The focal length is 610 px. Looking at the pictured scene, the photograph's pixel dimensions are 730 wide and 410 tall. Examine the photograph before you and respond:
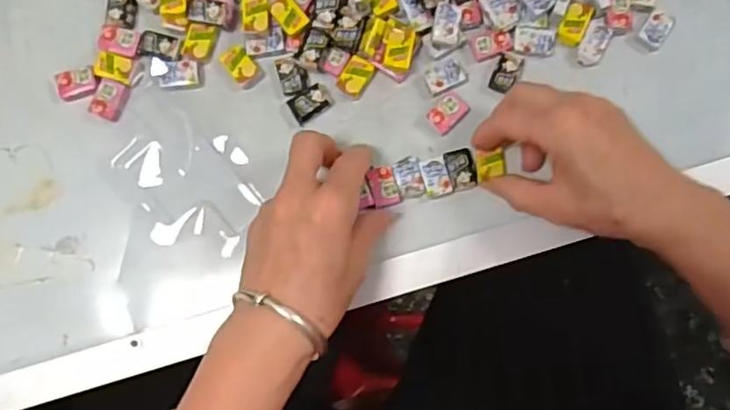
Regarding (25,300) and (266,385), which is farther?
(25,300)

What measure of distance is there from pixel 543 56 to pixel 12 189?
0.362 meters

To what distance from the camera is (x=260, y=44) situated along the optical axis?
16.21 inches

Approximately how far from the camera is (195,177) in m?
0.410

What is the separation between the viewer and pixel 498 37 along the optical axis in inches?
15.84

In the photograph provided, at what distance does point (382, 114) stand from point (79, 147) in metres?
0.200

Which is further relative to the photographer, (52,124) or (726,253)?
(52,124)

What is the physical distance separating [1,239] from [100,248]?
64 mm

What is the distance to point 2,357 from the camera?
0.402 metres

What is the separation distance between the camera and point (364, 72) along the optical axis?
0.406 metres

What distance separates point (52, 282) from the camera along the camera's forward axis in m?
0.407

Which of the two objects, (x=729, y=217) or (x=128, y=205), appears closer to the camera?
(x=729, y=217)

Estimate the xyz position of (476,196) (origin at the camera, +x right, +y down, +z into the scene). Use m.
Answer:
(0.074, -0.006, 0.397)

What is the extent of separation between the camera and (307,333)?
318 millimetres

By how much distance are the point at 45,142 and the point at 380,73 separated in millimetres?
225

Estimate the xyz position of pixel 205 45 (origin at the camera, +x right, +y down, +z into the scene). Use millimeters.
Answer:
(-104, -106, 414)

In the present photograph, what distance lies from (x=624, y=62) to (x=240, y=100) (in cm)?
25.9

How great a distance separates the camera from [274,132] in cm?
41.2

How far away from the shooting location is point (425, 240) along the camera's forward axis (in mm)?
394

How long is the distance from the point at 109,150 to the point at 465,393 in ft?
1.005

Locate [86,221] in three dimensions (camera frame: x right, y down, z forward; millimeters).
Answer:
(-179, 11, 412)
